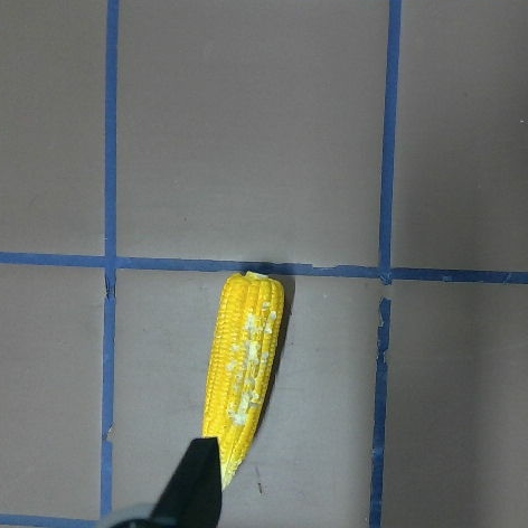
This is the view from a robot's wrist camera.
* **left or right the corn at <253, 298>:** left
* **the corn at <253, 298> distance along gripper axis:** 9.6 in
